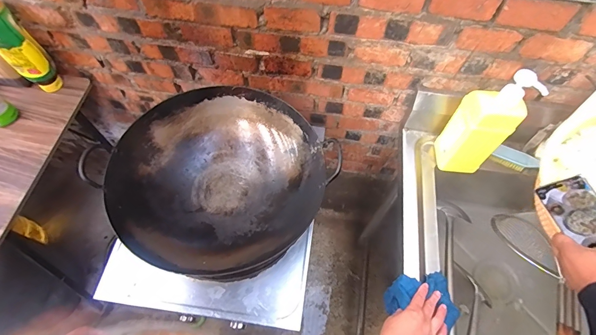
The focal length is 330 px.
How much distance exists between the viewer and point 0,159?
0.819 metres

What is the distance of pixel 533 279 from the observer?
835mm

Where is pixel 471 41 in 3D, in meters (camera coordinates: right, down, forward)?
(0.336, -0.244, 0.639)

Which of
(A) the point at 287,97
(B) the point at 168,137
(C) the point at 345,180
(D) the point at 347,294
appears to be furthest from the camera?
(D) the point at 347,294

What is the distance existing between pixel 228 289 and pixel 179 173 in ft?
0.965

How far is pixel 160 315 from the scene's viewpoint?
1364mm

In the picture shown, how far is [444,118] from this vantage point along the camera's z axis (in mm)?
800

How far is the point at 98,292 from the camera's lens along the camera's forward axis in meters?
0.707

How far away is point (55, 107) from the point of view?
892 mm

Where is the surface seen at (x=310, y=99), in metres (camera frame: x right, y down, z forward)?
(0.033, -0.179, 0.865)

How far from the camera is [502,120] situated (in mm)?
614

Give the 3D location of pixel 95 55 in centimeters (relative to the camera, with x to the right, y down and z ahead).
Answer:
(-51.7, -28.6, 84.3)

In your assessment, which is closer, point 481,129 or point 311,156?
point 481,129

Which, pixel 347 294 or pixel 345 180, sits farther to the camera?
pixel 347 294

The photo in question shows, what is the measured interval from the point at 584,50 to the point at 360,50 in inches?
16.22

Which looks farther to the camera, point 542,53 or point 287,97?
point 287,97

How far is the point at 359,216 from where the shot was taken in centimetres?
148.9

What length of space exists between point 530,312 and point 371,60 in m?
0.733

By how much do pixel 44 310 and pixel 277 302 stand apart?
3.197ft

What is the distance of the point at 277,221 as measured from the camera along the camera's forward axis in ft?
2.348

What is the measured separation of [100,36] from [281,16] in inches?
17.84

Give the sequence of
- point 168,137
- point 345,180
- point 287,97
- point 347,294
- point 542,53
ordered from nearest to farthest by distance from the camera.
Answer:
1. point 542,53
2. point 168,137
3. point 287,97
4. point 345,180
5. point 347,294

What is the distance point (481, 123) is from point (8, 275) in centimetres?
124.1
